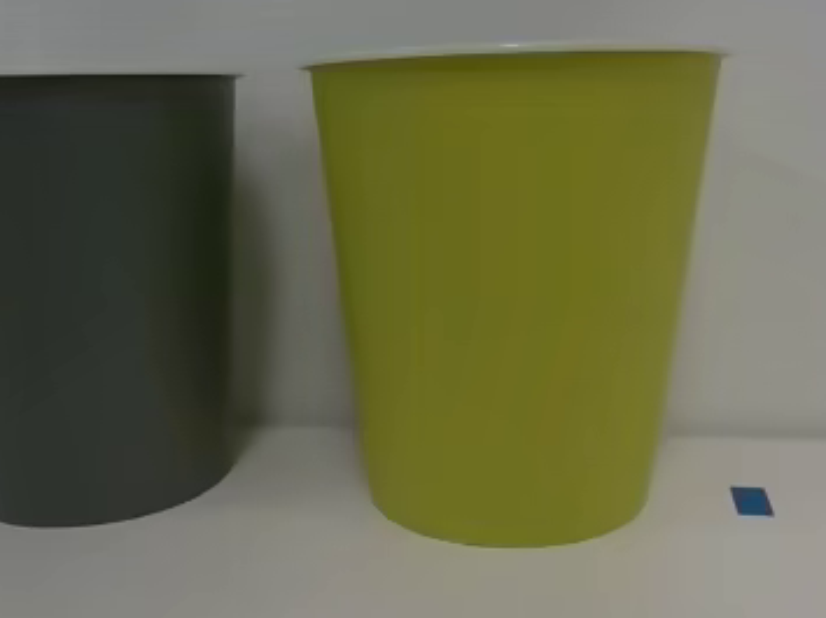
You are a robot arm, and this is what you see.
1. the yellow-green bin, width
0.167 meters
